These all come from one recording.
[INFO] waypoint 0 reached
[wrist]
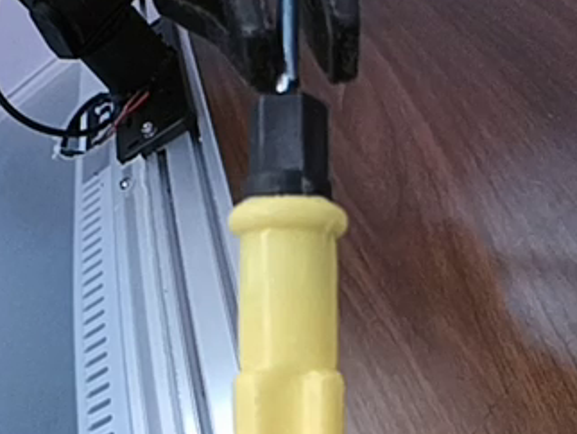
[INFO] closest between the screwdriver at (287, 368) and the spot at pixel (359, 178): screwdriver at (287, 368)
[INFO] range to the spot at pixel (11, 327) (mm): 412
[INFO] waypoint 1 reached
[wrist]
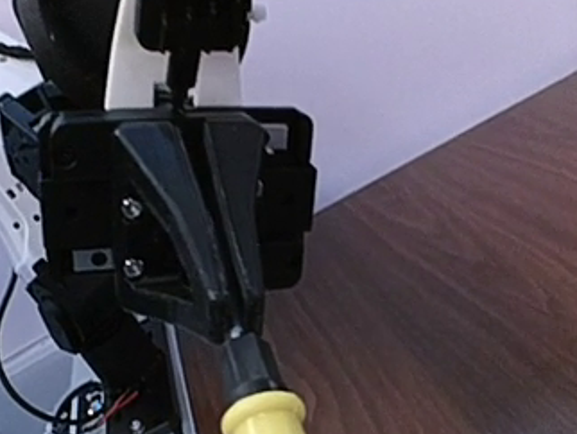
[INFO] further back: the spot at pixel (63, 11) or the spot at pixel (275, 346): spot at pixel (275, 346)
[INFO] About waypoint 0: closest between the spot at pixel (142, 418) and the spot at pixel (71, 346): spot at pixel (142, 418)
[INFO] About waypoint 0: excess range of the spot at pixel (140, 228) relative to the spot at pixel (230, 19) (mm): 298
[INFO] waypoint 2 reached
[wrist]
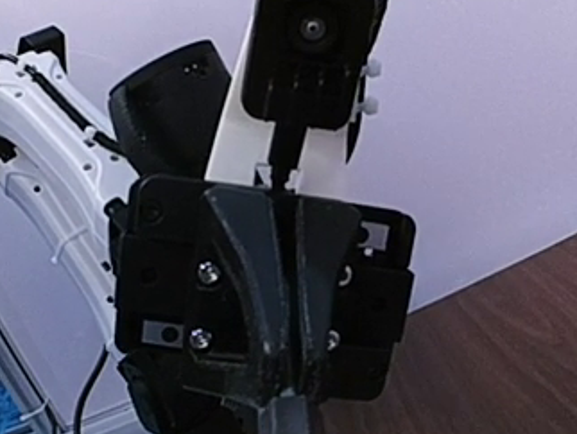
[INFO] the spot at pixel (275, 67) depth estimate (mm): 184
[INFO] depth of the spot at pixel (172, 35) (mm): 641
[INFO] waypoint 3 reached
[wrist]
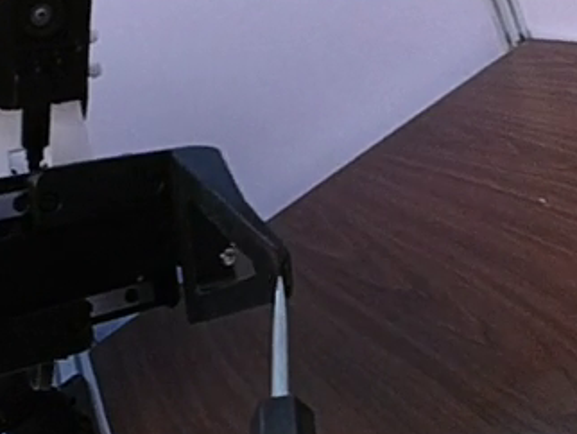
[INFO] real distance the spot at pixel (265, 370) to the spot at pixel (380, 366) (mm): 103
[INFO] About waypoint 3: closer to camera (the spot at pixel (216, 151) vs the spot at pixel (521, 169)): spot at pixel (216, 151)
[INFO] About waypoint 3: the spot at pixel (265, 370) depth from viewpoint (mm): 480
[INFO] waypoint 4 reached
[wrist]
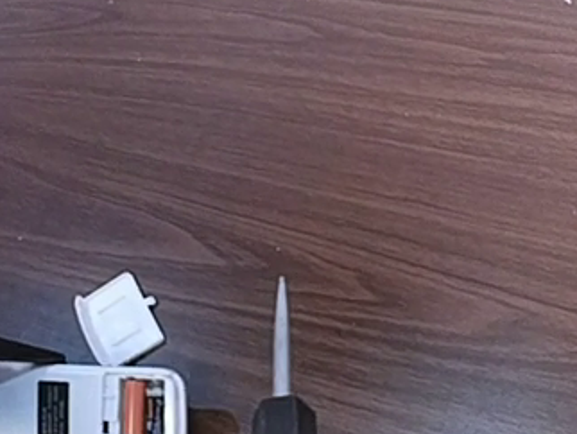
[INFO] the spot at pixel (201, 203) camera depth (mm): 344
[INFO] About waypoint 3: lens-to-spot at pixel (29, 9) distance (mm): 177
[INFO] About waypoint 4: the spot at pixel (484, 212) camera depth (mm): 305
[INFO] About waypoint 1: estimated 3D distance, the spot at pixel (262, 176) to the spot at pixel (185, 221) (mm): 69
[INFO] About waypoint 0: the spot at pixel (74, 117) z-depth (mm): 554
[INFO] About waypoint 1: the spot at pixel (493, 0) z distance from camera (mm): 775
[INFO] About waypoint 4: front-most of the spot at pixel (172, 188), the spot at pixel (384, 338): spot at pixel (384, 338)
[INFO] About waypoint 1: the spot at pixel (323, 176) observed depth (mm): 775
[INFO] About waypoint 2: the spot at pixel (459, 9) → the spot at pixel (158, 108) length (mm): 519
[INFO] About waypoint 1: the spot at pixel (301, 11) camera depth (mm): 711
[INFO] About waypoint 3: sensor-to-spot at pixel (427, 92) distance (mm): 826
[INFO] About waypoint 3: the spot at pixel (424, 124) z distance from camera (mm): 717
